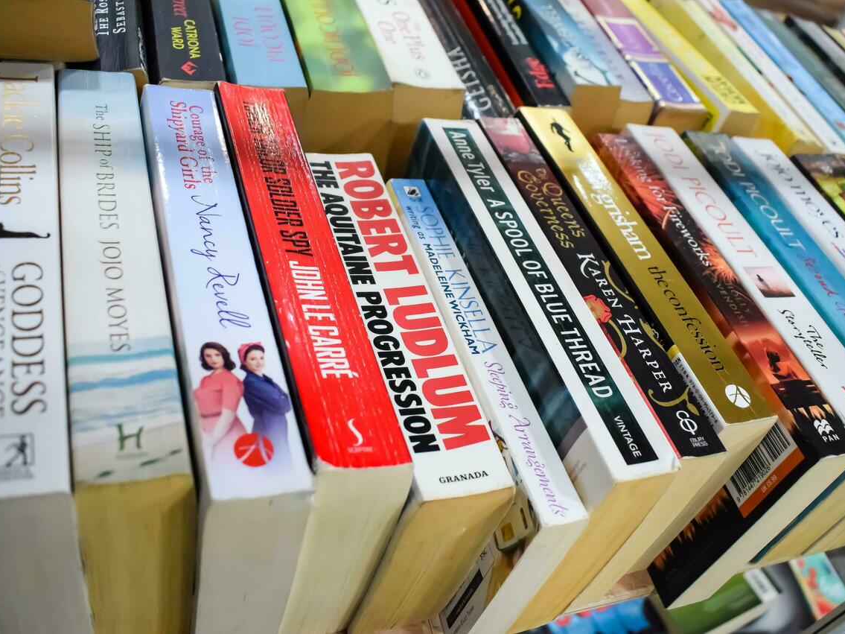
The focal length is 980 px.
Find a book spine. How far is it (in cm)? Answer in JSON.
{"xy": [11, 298], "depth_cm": 37.7}
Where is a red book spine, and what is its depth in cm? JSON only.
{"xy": [309, 286], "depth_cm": 42.8}
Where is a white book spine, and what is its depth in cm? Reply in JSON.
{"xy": [770, 287], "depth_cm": 52.4}
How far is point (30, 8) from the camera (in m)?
0.462
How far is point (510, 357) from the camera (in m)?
0.465
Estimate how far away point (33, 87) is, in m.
0.467
